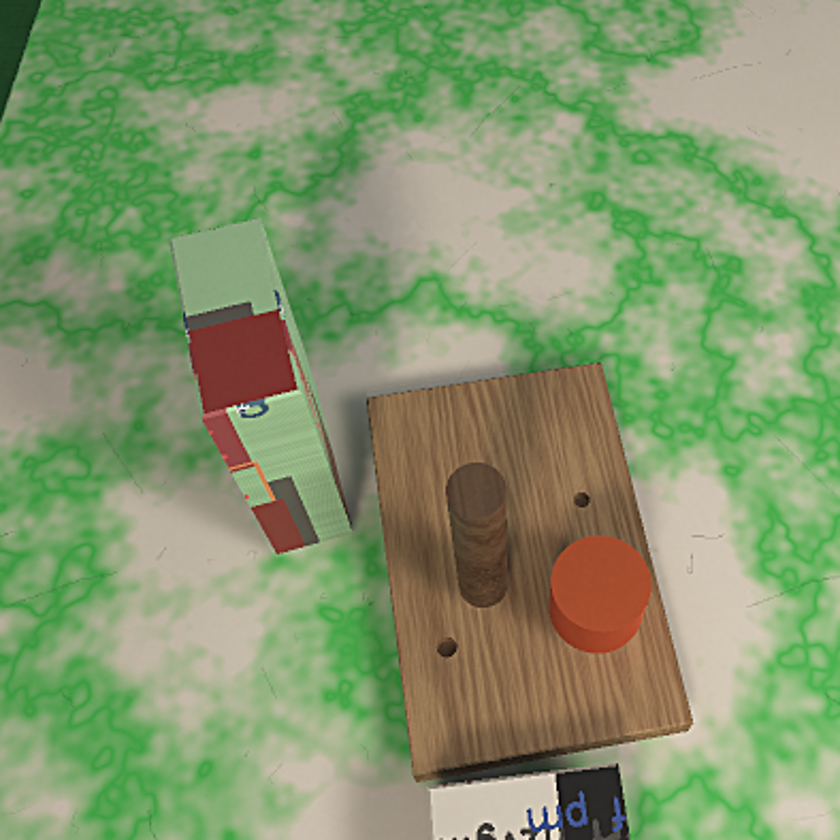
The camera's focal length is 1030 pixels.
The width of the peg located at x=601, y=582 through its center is 0.026 m.
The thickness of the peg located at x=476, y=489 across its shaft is 0.013 m.
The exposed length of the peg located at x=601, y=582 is 0.020 m.
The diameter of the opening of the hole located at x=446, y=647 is 0.005 m.
